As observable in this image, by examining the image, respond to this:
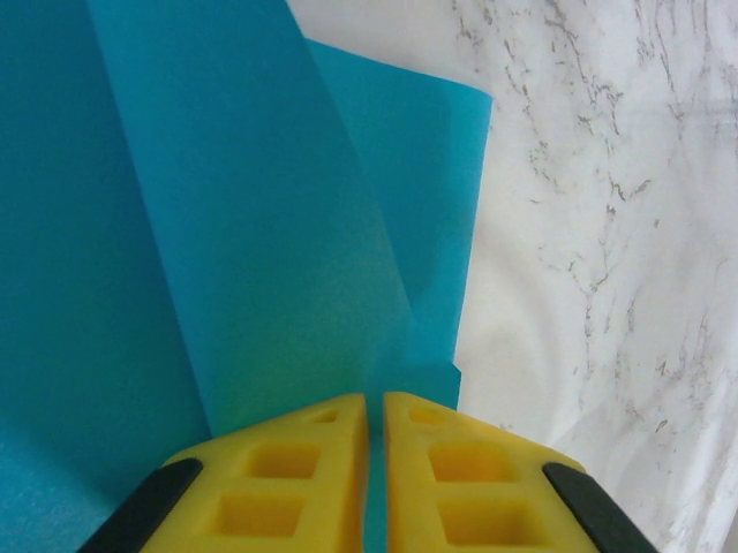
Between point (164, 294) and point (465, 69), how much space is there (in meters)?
0.069

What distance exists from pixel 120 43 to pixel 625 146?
0.448 ft

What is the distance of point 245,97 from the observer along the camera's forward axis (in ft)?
0.208

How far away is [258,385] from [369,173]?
0.135 ft

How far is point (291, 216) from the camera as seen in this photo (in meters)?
0.073

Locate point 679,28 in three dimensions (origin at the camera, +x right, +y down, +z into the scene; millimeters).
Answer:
(97, -77, 139)

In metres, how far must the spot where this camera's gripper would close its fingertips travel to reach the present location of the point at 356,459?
0.020

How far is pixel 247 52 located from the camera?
0.203 ft

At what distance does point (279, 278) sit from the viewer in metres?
0.074

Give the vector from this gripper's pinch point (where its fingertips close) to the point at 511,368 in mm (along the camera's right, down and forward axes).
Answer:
(39, -4, 30)

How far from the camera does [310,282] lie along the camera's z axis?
0.257 ft

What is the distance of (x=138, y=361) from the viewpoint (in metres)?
0.062

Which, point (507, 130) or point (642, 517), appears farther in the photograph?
point (642, 517)

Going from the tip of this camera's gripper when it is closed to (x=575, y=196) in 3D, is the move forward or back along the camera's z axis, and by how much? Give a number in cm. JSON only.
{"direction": "forward", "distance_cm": 3.0}

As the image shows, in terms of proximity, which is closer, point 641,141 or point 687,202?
point 641,141

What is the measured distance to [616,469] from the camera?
0.205m

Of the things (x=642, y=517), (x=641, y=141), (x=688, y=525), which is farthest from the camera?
(x=688, y=525)

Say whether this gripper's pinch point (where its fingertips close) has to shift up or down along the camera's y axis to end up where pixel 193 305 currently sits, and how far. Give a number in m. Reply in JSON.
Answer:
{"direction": "up", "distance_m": 0.025}

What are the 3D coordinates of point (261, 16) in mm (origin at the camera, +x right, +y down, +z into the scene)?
(-15, -36, 62)

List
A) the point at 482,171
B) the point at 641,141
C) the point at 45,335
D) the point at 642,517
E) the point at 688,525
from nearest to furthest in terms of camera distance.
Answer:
the point at 45,335, the point at 482,171, the point at 641,141, the point at 642,517, the point at 688,525

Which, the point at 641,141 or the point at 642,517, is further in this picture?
the point at 642,517

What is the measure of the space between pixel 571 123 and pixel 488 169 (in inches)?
1.34

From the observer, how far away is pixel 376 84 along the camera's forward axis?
0.076 metres

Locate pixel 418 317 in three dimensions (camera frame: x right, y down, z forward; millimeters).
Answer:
(11, 9, 96)

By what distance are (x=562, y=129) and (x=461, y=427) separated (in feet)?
0.265

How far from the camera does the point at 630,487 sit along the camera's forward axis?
0.740 ft

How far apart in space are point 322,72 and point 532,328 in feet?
0.300
